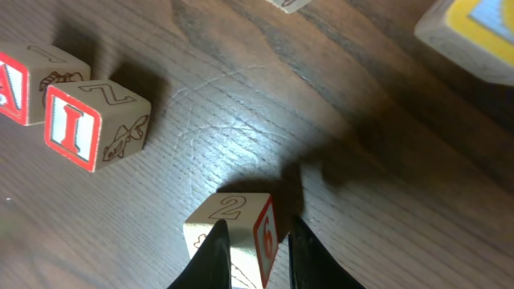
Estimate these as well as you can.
Question: To push the block at pixel (97, 112) away from the cube at pixel (245, 209), which side of the block at pixel (97, 112) does my hand go on, right or left, from the camera's view? Return JSON.
Answer: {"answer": "right"}

Question: Within the frame, could more equal-width items be lined up side by side to the left of the block at pixel (97, 112) than to its right? Return JSON.
Answer: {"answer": "no"}

